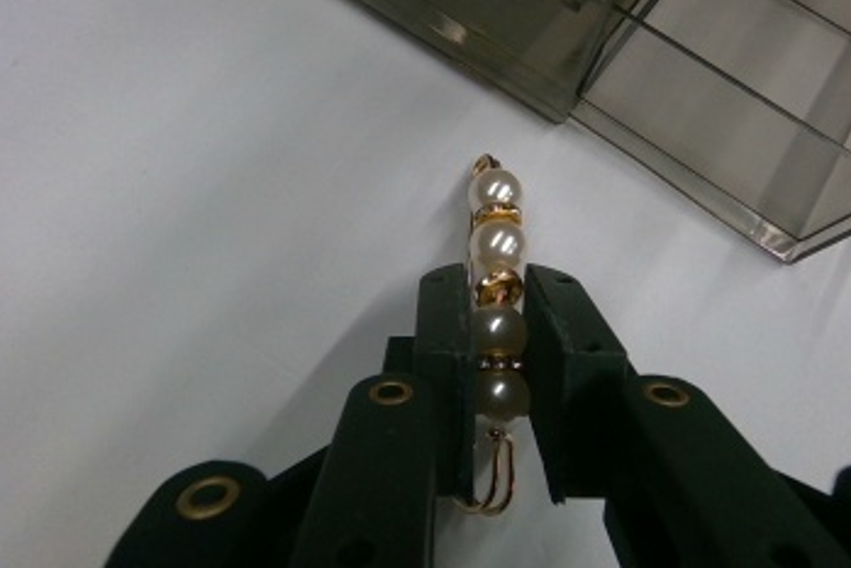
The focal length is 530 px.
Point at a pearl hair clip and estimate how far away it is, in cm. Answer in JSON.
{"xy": [496, 325], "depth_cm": 9.1}
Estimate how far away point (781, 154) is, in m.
0.109
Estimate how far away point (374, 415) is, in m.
0.066
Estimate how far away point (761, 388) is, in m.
0.116
